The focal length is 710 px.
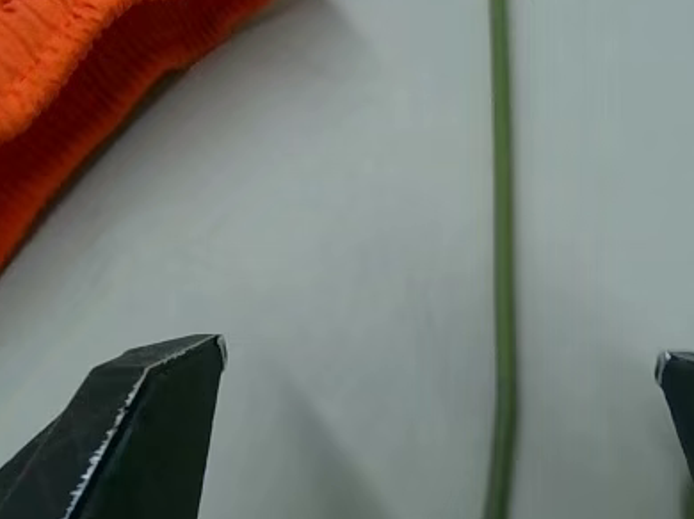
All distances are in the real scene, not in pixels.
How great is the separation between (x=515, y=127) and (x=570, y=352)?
57 millimetres

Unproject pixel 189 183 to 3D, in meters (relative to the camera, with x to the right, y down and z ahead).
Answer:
(-0.035, -0.016, 0.159)

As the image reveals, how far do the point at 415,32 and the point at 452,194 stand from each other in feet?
0.16

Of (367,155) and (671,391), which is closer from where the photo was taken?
(671,391)

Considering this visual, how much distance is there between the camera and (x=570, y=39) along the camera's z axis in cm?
17.7

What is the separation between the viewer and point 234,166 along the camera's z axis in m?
0.16

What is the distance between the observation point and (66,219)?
0.15m

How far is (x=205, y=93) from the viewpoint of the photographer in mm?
170

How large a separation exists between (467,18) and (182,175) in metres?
0.08

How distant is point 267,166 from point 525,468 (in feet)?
0.28

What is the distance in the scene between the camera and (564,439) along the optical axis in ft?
0.42

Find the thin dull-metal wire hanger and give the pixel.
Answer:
[500, 247]

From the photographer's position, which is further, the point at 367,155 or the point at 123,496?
the point at 367,155

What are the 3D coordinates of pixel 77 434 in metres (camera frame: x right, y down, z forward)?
(-0.025, 0.017, 0.066)

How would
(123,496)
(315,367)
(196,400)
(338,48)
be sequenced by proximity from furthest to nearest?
(338,48) → (315,367) → (196,400) → (123,496)

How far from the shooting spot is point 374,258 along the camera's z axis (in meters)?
0.15

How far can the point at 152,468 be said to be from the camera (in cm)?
7.0

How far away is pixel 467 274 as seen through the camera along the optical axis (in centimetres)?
14.6
